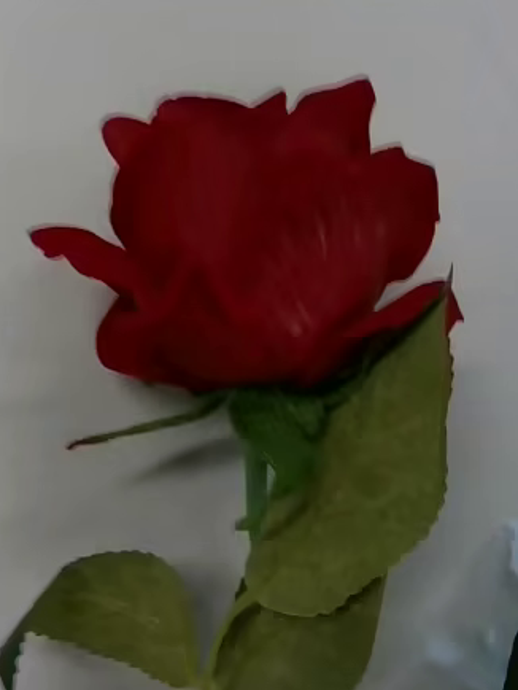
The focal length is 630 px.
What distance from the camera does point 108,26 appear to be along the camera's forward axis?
190mm

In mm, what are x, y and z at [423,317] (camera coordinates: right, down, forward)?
(34, -6, 130)

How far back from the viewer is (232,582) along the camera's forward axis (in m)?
0.16

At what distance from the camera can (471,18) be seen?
0.21m

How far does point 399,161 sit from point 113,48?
108 mm

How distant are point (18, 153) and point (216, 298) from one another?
0.09 metres

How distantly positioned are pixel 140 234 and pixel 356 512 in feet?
0.23

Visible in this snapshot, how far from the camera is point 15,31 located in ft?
0.61

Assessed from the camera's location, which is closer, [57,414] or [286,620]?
[286,620]

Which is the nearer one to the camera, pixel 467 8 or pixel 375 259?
pixel 375 259

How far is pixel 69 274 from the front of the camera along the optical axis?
17.2 centimetres

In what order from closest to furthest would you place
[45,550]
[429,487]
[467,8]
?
1. [429,487]
2. [45,550]
3. [467,8]

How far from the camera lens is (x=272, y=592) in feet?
0.42

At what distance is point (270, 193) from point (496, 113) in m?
0.12

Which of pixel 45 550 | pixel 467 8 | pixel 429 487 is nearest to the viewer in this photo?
pixel 429 487

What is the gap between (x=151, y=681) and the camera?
15.3cm

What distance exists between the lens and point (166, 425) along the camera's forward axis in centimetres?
16.7

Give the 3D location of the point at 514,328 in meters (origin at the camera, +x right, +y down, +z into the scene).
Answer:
(0.076, -0.005, 0.190)

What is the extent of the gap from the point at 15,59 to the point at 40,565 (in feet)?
0.48

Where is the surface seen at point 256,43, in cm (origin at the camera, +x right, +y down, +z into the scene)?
(-0.1, -9.6, 19.7)

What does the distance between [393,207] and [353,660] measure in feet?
0.31

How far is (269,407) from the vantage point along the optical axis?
0.14 metres

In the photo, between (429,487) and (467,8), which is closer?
(429,487)
